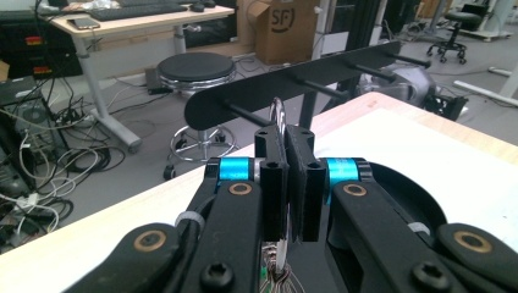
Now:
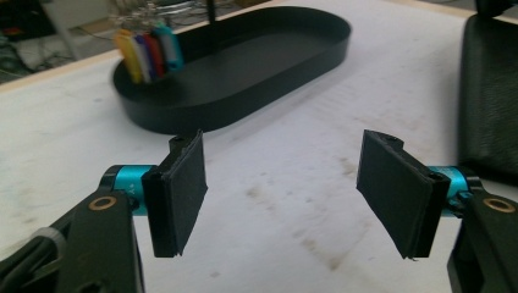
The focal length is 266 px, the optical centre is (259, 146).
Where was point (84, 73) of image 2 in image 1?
hidden
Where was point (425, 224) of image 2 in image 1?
on the gripper
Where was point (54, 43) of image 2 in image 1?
[79, 85]
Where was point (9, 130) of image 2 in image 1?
out of view
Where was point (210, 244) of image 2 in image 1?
out of view
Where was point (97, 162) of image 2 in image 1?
out of view
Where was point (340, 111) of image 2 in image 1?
out of view
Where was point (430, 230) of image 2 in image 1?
on the gripper
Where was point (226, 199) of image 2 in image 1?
out of view
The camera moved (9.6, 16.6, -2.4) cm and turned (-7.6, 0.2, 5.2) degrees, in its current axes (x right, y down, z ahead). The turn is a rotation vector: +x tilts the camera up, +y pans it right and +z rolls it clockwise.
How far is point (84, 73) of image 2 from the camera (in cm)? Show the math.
Same point in image 1: hidden, so can't triangulate
Estimated depth ≈ 32.4 cm
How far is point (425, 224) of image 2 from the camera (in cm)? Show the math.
Same point in image 1: it moves with the camera, so can't triangulate
Estimated depth ≈ 7.2 cm
